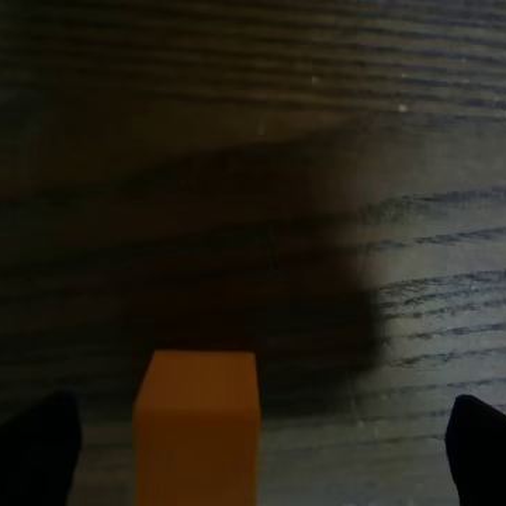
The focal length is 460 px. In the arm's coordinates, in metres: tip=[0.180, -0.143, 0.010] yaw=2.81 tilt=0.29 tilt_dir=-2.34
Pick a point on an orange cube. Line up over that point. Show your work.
Orange cube: pixel (198, 423)
Going straight down, the gripper lands at: (258, 422)
Error right in the picture ≈ -0.012 m
Error up in the picture ≈ 0.007 m
Picture right, in the arm's axes = (cos(yaw), sin(yaw)) = (cos(2.81), sin(2.81)) = (-0.946, 0.326)
Picture up, in the arm's axes = (-sin(yaw), cos(yaw)) = (-0.326, -0.946)
Move = error right × picture right + error up × picture up = -0.012 × (-0.946, 0.326) + 0.007 × (-0.326, -0.946) = (0.009, -0.011) m
Goal = tip + move = (0.180, -0.143) + (0.009, -0.011) = (0.189, -0.154) m
Distance to move = √(0.009² + (-0.011)²) = 0.014 m
Lined up before the move (within 0.02 m)? 0.014 < 0.02, so yes
